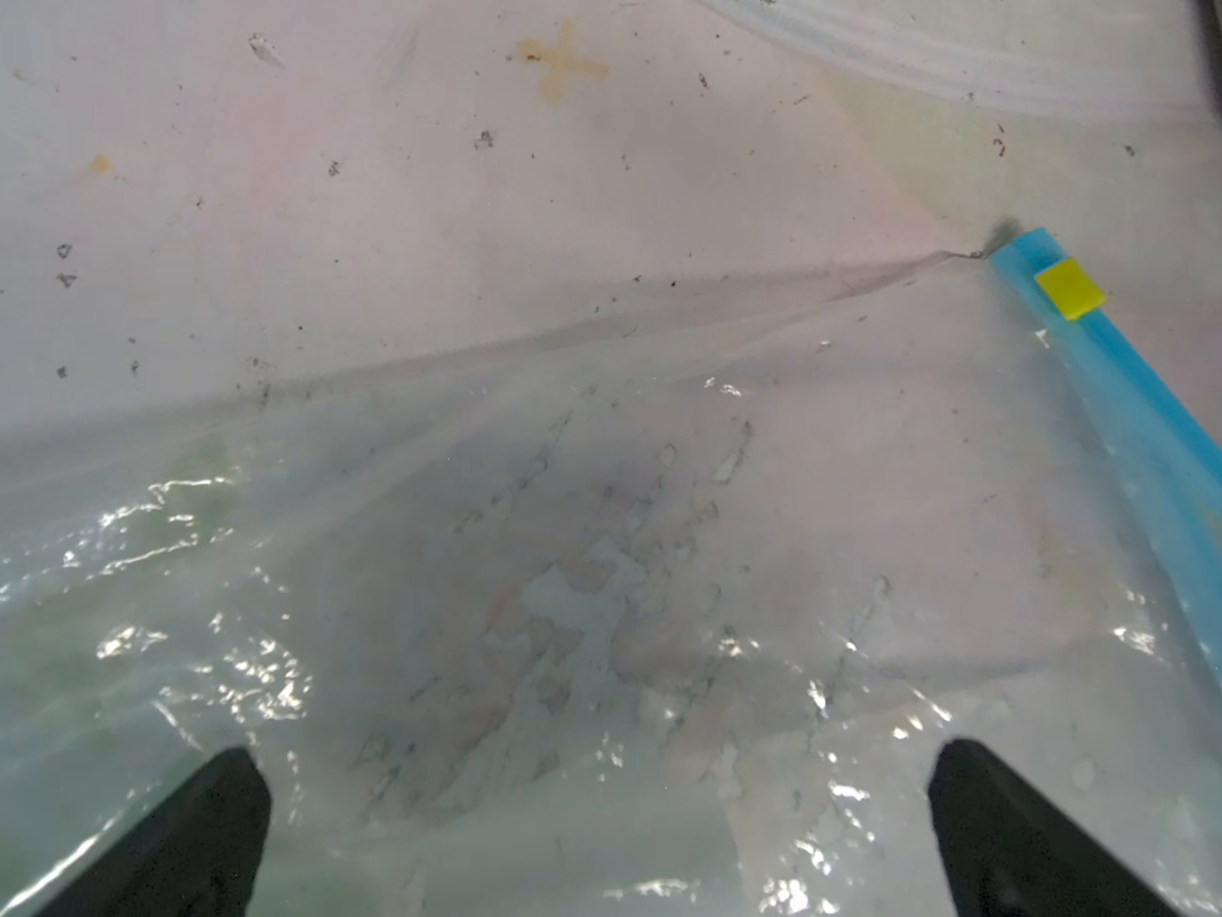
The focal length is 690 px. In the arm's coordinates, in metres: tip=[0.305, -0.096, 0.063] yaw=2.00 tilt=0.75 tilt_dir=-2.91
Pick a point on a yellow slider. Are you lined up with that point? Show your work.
Yellow slider: at (1070, 289)
Spot straight below the gripper: (553, 687)
Gap right in the picture ≈ 0.129 m
Gap up in the picture ≈ 0.085 m
Picture right, in the arm's axes = (cos(yaw), sin(yaw)) = (cos(2.00), sin(2.00)) = (-0.416, 0.909)
Picture up, in the arm's axes = (-sin(yaw), cos(yaw)) = (-0.909, -0.416)
Move = gap right × picture right + gap up × picture up = 0.129 × (-0.416, 0.909) + 0.085 × (-0.909, -0.416) = (-0.131, 0.082) m
Target = tip + move = (0.305, -0.096) + (-0.131, 0.082) = (0.174, -0.014) m
Length of the move = √((-0.131)² + 0.082²) = 0.155 m
Lined up (within 0.02 m)? 0.155 ≥ 0.02, so no
